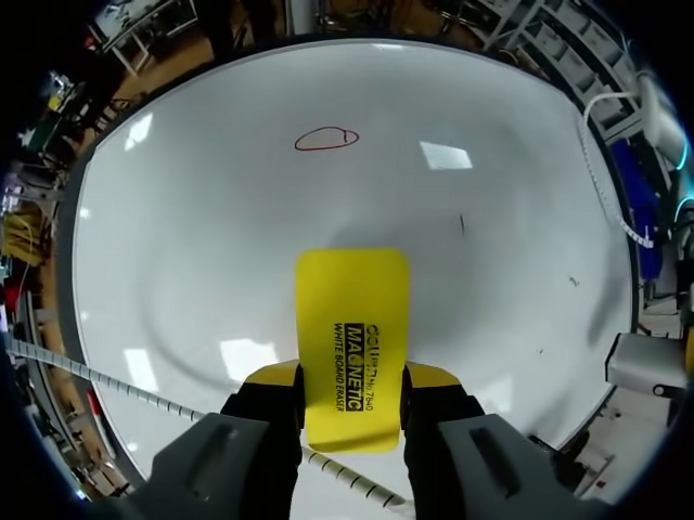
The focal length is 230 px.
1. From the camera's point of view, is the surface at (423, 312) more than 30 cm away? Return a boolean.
False
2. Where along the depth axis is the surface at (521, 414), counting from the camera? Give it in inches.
I'd say 5.5 in.
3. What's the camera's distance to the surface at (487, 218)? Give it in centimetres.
Its depth is about 15.3 cm.
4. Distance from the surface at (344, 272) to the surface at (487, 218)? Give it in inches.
The distance is about 5.2 in.
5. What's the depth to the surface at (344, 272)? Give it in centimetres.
It's roughly 8.8 cm from the lens.
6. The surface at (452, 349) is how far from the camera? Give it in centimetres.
The camera is 14.2 cm from the surface at (452, 349).
